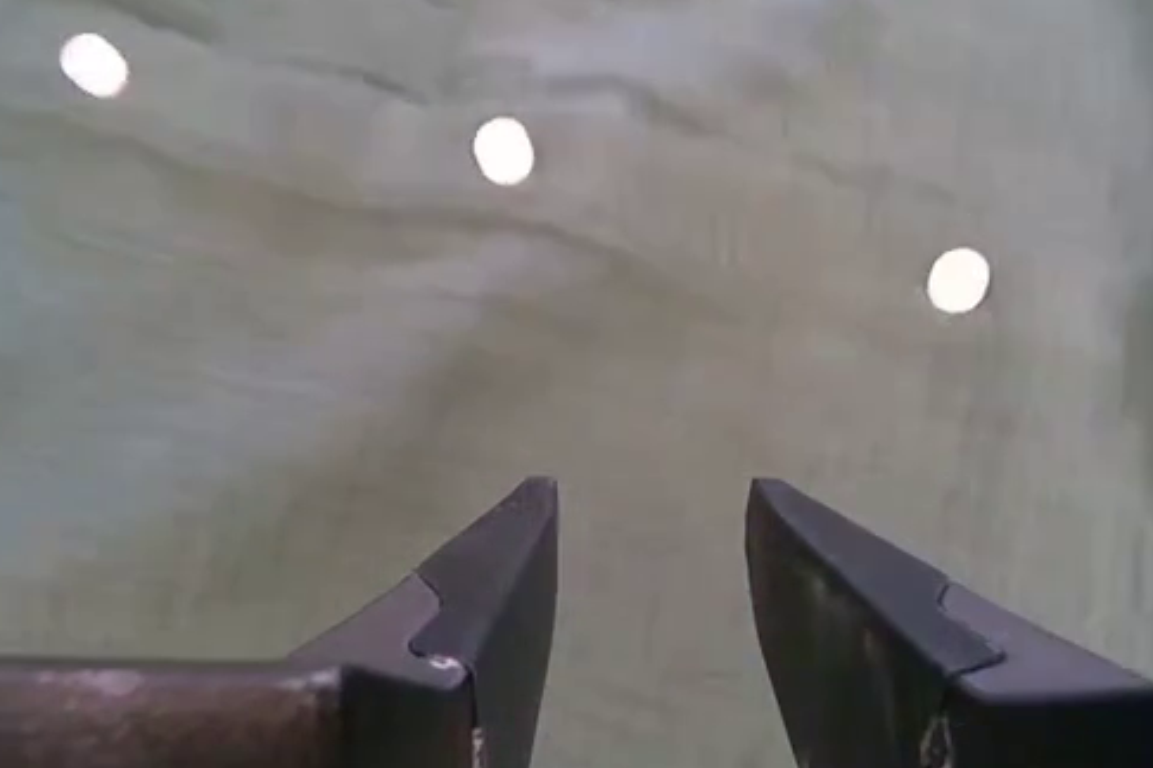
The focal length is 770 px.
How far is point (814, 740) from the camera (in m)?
0.080
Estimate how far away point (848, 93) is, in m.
0.167
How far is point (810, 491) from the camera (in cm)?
15.1
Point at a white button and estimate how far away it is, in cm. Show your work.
Position in the image: (504, 150)
Edges: (476, 161), (530, 143)
Apparent size = √((530 − 476)² + (161 − 143)²) = 57 px
True size ≈ 1.2 cm
Depth = focal length × true size ÷ apparent size = 770 × 1.2 ÷ 57 = 16.2 cm
